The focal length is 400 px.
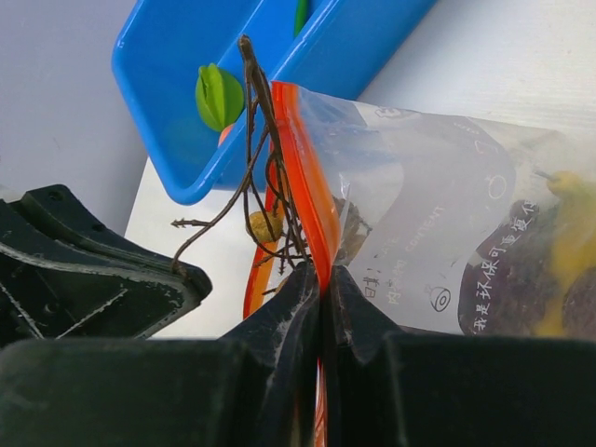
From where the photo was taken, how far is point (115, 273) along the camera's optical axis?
7.68 inches

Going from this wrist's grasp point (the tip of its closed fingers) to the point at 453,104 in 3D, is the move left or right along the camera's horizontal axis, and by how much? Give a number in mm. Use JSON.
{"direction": "right", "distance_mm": 134}

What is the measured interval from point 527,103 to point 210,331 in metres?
0.437

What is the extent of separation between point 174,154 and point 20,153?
31.4cm

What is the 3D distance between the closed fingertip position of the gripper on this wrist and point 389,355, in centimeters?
11.1

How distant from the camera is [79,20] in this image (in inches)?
23.54

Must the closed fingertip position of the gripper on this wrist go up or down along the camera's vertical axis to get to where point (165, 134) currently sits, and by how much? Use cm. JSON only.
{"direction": "up", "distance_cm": 11.6}

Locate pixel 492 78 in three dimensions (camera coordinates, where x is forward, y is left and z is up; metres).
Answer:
(0.339, -0.171, 0.128)

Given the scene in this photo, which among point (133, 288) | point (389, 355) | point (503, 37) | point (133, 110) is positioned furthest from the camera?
point (133, 110)

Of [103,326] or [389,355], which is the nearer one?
[389,355]

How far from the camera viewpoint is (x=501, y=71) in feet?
1.098

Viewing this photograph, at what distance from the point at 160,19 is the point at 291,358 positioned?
0.565 metres

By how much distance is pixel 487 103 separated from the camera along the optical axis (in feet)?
1.111

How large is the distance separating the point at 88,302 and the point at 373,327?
17.1cm

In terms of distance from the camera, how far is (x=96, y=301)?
20.6 centimetres

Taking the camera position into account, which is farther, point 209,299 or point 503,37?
point 209,299

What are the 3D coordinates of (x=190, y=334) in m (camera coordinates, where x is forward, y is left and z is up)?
(0.551, 0.143, -0.149)

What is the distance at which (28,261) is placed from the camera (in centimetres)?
19.6

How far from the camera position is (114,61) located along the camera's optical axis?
1.720 feet

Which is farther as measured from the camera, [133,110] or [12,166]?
[12,166]

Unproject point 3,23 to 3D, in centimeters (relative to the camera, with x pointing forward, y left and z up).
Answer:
(55.0, 38.4, 26.1)

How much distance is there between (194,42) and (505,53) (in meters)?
0.410

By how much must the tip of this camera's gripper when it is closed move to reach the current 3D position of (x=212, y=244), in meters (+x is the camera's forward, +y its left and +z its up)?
(0.400, 0.122, -0.010)

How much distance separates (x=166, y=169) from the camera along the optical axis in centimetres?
41.5

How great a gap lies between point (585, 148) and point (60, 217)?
35.0 centimetres

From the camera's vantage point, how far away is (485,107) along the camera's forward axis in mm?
339

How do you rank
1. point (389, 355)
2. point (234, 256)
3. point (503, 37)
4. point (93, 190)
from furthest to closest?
point (93, 190), point (234, 256), point (503, 37), point (389, 355)
